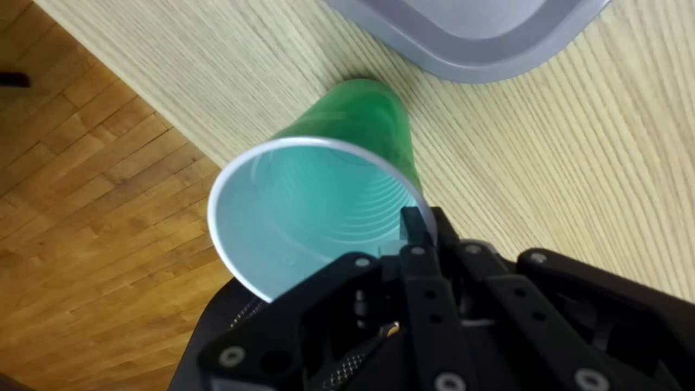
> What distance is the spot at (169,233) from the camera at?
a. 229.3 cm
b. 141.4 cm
b
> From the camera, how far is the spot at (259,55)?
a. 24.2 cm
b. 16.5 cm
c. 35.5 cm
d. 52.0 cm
a
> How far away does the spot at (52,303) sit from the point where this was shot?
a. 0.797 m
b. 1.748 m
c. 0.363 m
b
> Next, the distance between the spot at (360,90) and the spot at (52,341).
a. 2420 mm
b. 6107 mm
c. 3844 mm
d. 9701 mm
a
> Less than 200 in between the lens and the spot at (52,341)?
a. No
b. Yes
b
